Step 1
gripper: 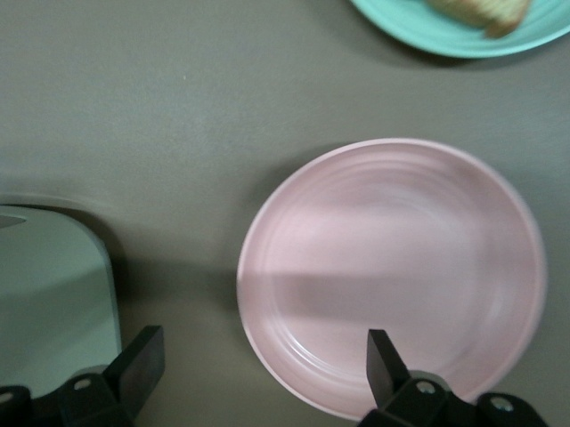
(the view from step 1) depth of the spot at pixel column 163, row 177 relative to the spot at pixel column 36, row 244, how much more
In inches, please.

1.8 inches

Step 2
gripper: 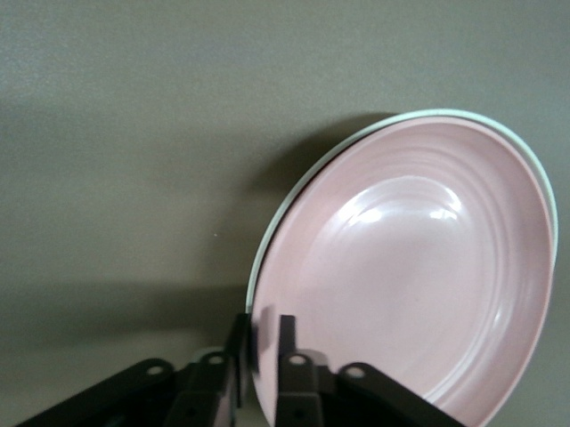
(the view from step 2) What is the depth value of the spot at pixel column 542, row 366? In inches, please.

10.5 inches

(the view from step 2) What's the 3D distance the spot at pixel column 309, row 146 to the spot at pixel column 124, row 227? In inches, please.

3.8 inches

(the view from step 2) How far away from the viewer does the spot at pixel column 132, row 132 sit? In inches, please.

5.9 inches

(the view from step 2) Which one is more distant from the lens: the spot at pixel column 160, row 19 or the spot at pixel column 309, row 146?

The spot at pixel column 309, row 146

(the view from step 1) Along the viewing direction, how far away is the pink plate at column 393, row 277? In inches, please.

9.7 inches

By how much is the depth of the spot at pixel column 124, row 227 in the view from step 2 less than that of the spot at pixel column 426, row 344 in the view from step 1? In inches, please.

3.7 inches

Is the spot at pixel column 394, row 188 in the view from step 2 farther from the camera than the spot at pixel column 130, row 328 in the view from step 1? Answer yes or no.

No

